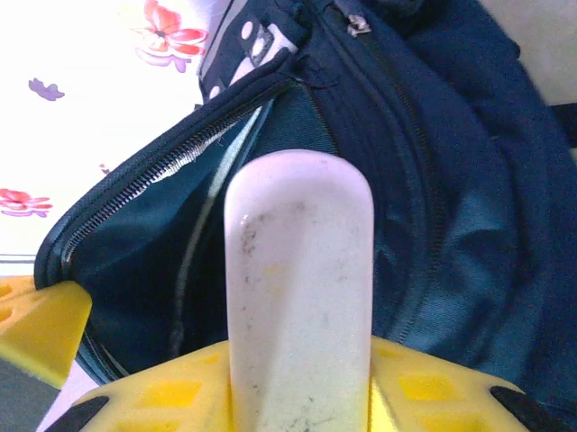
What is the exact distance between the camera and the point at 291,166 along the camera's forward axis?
6.5cm

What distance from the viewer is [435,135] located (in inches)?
6.79

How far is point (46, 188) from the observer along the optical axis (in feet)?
2.017

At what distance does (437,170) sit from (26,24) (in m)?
0.482

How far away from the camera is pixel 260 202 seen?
64mm

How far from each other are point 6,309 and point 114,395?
0.104 meters

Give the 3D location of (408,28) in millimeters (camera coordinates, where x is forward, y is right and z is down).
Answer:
(219, 74, -119)

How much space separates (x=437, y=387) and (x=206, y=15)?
1.623 ft

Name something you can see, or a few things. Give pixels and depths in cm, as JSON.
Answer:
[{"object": "pale rounded bar", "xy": [297, 288], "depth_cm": 6.5}]

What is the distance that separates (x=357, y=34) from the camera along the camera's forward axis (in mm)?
205

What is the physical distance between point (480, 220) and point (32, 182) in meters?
0.686

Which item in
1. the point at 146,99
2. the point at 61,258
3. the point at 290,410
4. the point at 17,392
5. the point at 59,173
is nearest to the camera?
the point at 290,410

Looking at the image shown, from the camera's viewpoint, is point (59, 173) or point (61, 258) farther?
point (59, 173)

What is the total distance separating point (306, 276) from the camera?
6.5cm

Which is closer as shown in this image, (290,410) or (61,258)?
(290,410)

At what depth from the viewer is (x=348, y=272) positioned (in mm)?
66

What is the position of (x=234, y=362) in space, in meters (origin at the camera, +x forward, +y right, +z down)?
(0.068, -0.011, 0.028)

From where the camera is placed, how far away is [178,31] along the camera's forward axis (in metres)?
0.453
